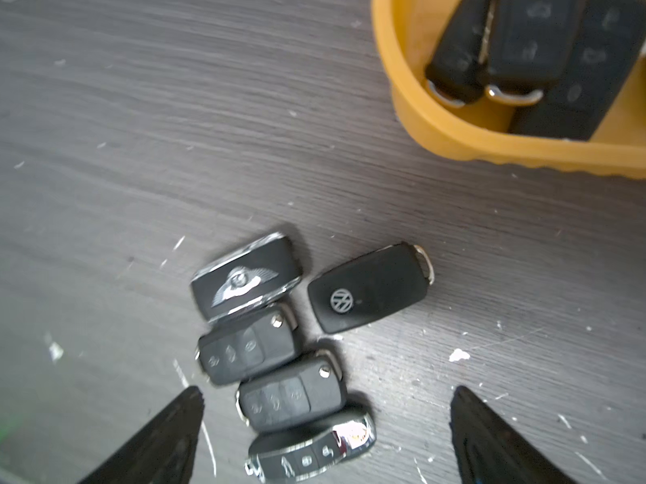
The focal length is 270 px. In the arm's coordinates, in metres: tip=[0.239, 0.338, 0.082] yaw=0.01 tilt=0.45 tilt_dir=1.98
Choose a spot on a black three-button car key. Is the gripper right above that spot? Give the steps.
Black three-button car key: at (290, 456)
Where the gripper would land: (356, 328)
Error right in the image ~ -0.033 m
Error up in the image ~ -0.061 m
Image right, in the arm's axes = (cos(yaw), sin(yaw)) = (cos(0.01), sin(0.01)) = (1.000, 0.010)
Image up, in the arm's axes = (-sin(yaw), cos(yaw)) = (-0.010, 1.000)
Move = error right * image right + error up * image up = -0.033 * (1.000, 0.010) + (-0.061) * (-0.010, 1.000) = (-0.032, -0.061) m
New position = tip + move = (0.239, 0.338) + (-0.032, -0.061) = (0.207, 0.277) m
Distance to move = sqrt((-0.032)**2 + (-0.061)**2) = 0.069 m
Lined up (within 0.02 m)? 0.069 >= 0.02, so no
